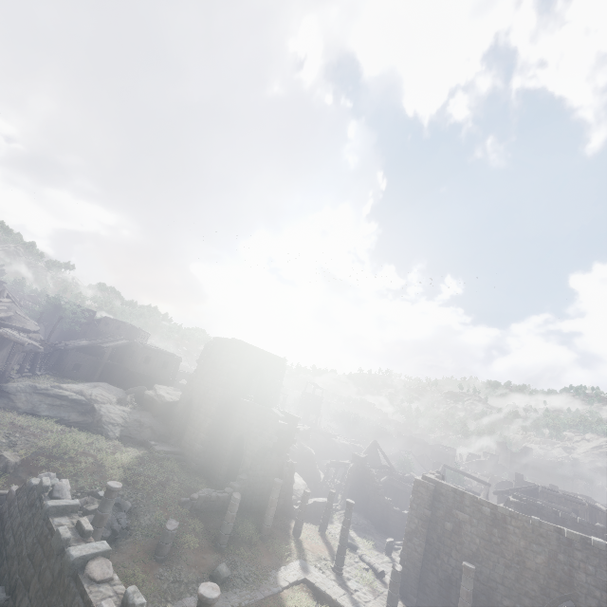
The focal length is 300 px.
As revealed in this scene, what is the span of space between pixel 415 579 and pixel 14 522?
808 inches

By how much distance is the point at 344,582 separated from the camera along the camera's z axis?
702 inches

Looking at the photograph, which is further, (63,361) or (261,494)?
(63,361)

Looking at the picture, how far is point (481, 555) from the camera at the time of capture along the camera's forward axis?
678 inches

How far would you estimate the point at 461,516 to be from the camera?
18.3 meters

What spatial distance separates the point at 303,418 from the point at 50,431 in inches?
1911

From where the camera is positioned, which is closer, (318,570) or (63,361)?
(318,570)

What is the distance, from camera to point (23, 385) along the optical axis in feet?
73.5

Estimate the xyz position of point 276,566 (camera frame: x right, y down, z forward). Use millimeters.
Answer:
(-1507, 14674, 16922)

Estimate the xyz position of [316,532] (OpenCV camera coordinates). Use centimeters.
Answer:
(98, 1759, 2331)

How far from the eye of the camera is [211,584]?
26.5 ft

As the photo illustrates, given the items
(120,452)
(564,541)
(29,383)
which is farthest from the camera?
(29,383)

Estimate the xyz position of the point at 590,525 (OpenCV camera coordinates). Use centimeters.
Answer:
(2035, 1578, 2153)

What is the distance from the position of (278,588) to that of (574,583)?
47.7 ft

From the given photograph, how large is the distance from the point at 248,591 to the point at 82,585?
11.3 m

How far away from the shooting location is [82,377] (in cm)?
3453

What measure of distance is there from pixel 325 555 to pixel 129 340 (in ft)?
105

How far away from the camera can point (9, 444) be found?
648 inches

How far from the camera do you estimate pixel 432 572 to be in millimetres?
18172

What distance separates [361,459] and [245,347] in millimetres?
18046

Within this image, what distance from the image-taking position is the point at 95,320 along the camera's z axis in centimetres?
6500

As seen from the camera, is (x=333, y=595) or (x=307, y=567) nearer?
(x=333, y=595)

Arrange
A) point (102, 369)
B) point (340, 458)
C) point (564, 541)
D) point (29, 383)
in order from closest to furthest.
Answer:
point (564, 541), point (29, 383), point (102, 369), point (340, 458)
